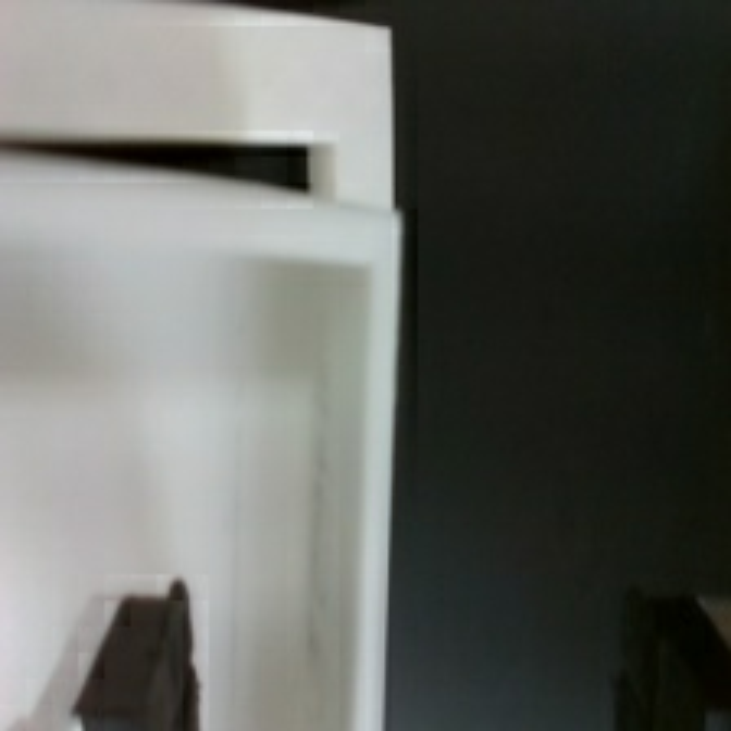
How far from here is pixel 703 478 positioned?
11.63 inches

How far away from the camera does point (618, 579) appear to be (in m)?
0.276

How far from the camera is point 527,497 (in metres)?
0.243

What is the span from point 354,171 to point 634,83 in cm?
15.7

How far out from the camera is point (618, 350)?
25.7 cm

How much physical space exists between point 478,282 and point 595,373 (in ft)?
0.249

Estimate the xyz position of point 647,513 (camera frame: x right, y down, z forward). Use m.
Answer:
(0.150, 0.047, 0.280)

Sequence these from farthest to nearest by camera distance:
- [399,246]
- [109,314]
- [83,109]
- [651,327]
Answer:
1. [651,327]
2. [399,246]
3. [109,314]
4. [83,109]

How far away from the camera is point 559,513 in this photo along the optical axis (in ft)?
0.831

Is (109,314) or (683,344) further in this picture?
(683,344)

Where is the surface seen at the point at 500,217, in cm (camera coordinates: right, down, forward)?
(5.6, -3.4, 22.0)

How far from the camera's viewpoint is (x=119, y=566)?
0.172 m

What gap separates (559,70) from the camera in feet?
0.737

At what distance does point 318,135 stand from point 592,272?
0.491 ft

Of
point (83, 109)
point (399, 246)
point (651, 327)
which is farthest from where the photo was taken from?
point (651, 327)

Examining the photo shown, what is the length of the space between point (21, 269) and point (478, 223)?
162mm

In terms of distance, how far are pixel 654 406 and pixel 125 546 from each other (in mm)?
252

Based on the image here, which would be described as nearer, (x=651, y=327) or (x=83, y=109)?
(x=83, y=109)

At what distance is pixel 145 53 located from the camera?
139 millimetres

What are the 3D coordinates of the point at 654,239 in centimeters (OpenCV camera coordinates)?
(14.2, -3.4, 25.9)

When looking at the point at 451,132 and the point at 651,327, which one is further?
the point at 651,327

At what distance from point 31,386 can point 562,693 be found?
0.248m

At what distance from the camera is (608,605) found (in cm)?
27.4
